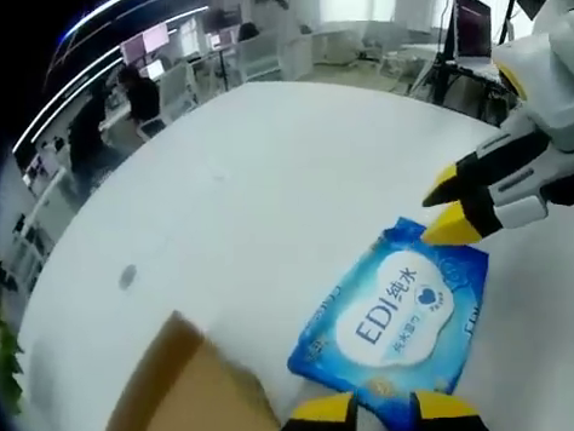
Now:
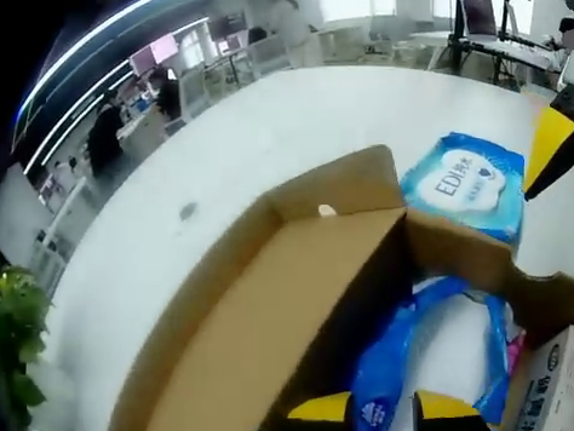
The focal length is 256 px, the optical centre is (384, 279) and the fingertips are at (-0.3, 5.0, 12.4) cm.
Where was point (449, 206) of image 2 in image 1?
[367, 360]
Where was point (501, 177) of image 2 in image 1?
[450, 301]
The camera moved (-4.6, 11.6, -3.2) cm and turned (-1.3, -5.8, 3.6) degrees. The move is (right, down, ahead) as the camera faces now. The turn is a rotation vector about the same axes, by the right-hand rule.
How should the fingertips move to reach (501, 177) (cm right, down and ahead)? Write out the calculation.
Match in image 1: (450, 301)
Lens distortion: too large to triangulate
Depth by eye ≈ 23.1 cm
Right of the camera ≈ 12.2 cm
Down from the camera ≈ -10.6 cm
From the fingertips = (right, down, depth) - fingertips = (12.2, -10.6, 23.1) - (-0.3, 5.0, 12.4) = (12.5, -15.6, 10.7) cm
Is that point where the fingertips would close? no
